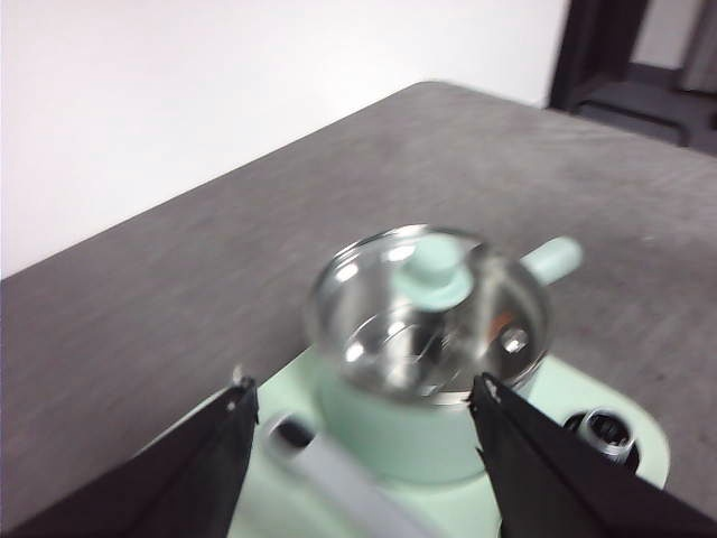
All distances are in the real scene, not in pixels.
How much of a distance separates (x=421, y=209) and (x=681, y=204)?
341 millimetres

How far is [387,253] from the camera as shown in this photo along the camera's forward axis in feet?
1.29

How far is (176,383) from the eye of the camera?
46.1cm

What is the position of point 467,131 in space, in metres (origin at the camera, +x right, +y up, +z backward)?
(0.167, 0.230, -0.848)

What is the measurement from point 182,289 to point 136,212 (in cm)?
18.0

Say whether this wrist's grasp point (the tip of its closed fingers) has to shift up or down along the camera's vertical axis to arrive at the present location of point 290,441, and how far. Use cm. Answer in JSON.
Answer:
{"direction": "down", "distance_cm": 6.7}

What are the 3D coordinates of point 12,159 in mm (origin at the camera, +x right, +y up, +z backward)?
(-368, 114, -530)

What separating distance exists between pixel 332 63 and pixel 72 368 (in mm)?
595

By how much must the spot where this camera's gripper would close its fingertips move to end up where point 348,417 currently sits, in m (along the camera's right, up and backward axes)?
(-0.011, -0.063, -0.178)

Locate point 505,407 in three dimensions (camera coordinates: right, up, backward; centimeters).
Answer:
(2.7, -2.7, -10.0)

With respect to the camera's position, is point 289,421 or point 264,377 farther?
point 264,377

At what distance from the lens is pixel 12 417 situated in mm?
437

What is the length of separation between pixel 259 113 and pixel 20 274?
14.82 inches

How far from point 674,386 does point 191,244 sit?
532mm

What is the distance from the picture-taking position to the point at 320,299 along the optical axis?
34.7 cm

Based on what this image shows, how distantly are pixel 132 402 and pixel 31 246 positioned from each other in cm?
27.0

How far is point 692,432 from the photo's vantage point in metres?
0.42

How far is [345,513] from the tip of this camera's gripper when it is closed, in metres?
0.15

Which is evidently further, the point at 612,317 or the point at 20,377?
the point at 612,317

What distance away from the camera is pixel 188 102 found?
660 millimetres

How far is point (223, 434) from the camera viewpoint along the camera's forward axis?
9.8 centimetres

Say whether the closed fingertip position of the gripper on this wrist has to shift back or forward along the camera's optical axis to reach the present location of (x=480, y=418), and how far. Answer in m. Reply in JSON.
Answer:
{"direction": "back", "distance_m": 0.020}

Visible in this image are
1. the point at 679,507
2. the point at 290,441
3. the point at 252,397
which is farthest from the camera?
the point at 290,441

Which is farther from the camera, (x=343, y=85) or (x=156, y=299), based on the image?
(x=343, y=85)

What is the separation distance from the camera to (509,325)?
0.37 meters

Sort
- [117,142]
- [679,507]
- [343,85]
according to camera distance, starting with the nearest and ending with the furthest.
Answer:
[679,507]
[117,142]
[343,85]

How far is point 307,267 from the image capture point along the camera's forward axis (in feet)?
1.92
